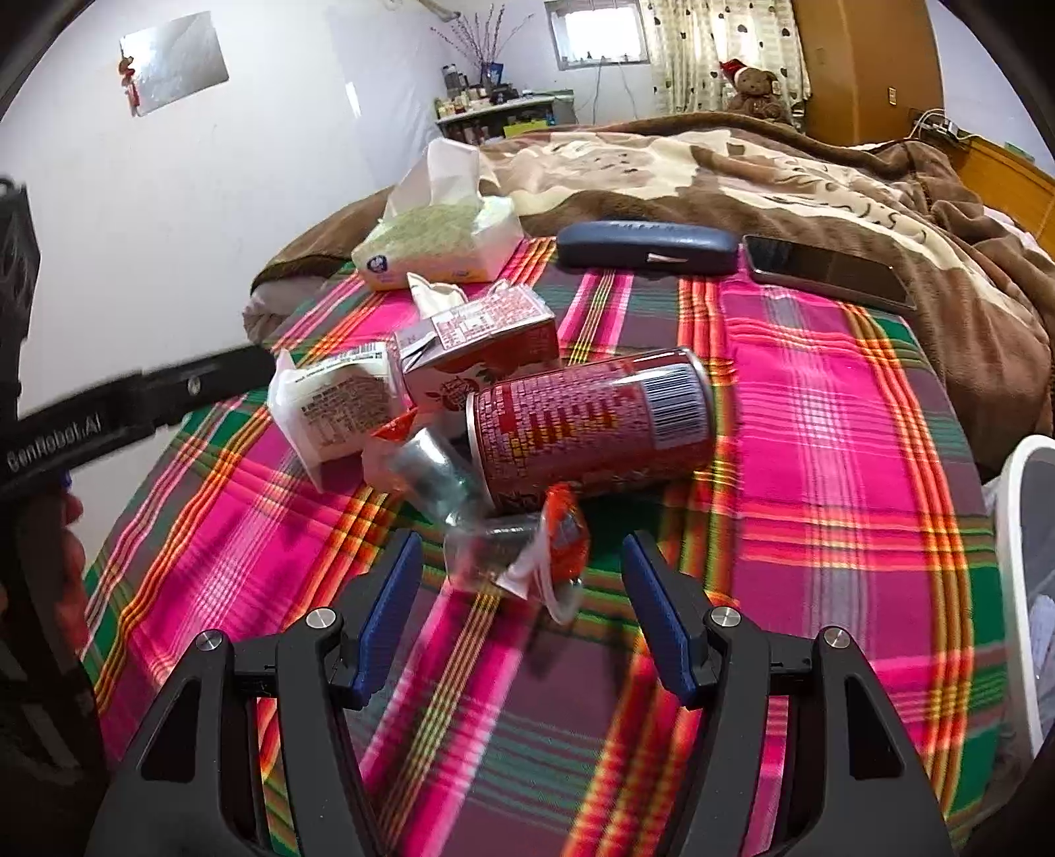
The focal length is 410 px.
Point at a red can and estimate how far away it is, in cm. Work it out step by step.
Position in the image: (594, 422)
Edge pixels: (580, 364), (604, 491)
Apparent size = √((604 − 580)² + (491 − 364)²) = 129 px
Physical size ≈ 4.5 cm
Depth = focal length × physical size / apparent size = 410 × 4.5 / 129 = 14.3 cm
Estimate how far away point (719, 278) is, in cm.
25.8
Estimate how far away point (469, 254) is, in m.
0.298
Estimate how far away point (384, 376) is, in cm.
17.7
